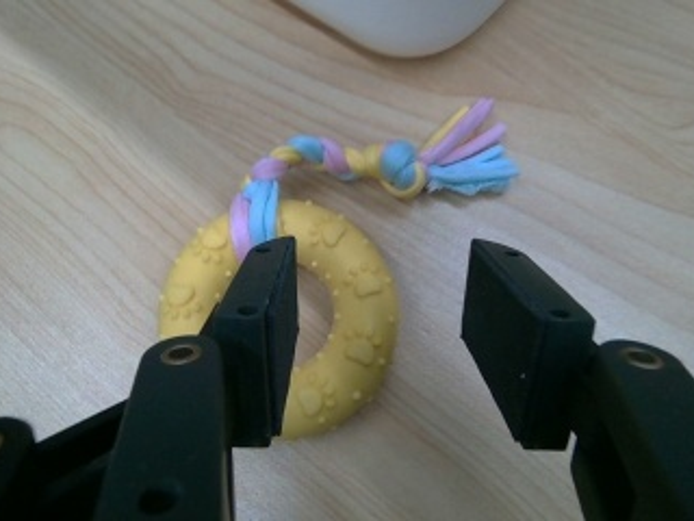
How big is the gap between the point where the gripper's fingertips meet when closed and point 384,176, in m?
0.049

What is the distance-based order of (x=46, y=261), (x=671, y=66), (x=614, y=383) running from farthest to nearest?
(x=671, y=66) → (x=46, y=261) → (x=614, y=383)

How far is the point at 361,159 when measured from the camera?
149 mm

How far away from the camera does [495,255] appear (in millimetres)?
99

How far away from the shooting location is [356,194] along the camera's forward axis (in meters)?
0.161

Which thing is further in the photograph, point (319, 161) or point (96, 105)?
point (96, 105)

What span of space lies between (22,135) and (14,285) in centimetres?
5.7

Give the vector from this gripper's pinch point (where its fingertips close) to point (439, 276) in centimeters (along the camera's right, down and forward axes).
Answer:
(2.2, -0.3, 4.0)

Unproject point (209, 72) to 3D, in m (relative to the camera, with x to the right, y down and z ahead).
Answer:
(-0.052, -0.071, 0.177)

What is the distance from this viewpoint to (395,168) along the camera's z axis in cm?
14.3

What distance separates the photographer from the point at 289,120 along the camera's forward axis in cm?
17.0

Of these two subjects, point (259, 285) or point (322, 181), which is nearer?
point (259, 285)

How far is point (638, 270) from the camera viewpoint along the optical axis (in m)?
0.152

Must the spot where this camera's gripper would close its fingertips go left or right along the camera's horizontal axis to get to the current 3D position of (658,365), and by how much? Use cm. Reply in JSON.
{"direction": "right", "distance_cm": 3.9}

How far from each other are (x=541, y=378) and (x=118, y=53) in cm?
18.7

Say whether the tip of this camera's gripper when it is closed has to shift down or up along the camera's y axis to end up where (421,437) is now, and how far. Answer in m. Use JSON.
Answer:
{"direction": "down", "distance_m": 0.043}

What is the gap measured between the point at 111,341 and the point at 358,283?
81 millimetres

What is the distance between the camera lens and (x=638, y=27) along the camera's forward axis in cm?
18.2

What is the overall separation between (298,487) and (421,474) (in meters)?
0.035

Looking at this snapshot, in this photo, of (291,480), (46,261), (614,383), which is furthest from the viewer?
(46,261)

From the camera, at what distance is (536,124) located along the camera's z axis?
169 millimetres

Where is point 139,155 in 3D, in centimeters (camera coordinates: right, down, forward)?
(-7.4, -3.8, 16.7)

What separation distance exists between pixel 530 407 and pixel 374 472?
69mm

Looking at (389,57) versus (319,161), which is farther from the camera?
(389,57)

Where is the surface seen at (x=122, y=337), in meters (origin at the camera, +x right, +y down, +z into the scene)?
(-0.071, 0.024, 0.147)

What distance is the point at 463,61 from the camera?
177 millimetres

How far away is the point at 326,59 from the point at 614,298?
0.430 feet
